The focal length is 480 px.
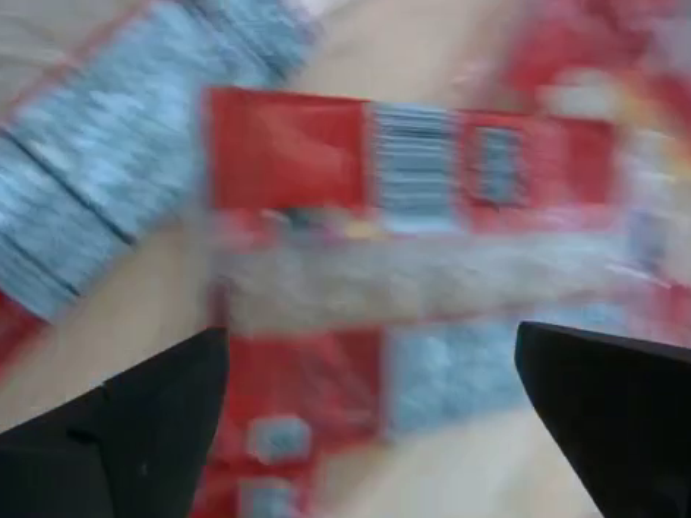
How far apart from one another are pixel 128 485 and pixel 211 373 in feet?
0.10

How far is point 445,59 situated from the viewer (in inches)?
6.86

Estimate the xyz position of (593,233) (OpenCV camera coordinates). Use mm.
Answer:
(97, -10, 188)

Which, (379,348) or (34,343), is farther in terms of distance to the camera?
(379,348)

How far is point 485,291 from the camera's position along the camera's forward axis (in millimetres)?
164

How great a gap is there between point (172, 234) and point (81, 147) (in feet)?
0.10

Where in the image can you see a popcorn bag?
(412,275)

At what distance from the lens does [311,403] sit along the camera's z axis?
14.2 centimetres

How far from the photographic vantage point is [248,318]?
0.13m

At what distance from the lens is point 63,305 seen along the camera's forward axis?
111 mm

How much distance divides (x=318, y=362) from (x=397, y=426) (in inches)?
1.50

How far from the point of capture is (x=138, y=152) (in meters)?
0.12

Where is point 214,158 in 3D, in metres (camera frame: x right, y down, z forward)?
(-0.035, -0.027, 0.126)

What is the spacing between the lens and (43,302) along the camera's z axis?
109mm

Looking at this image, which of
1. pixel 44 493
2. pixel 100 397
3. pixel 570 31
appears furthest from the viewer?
pixel 570 31

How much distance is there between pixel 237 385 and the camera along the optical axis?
131mm

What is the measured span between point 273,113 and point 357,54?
0.04m

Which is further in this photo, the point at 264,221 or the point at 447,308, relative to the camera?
the point at 447,308
